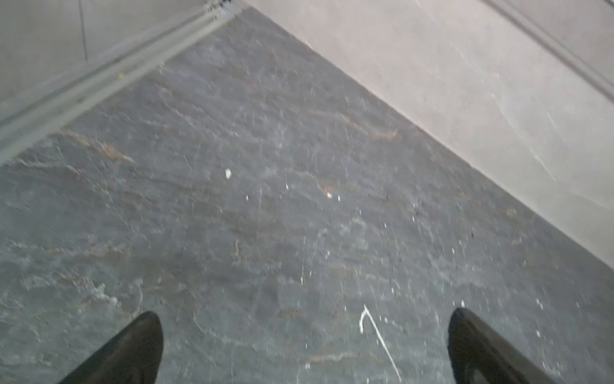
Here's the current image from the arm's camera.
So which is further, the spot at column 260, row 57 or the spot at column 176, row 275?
the spot at column 260, row 57
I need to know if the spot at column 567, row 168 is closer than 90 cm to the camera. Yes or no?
yes
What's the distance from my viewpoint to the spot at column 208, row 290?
26.5 cm
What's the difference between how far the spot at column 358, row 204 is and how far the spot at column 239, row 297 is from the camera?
11.9 cm
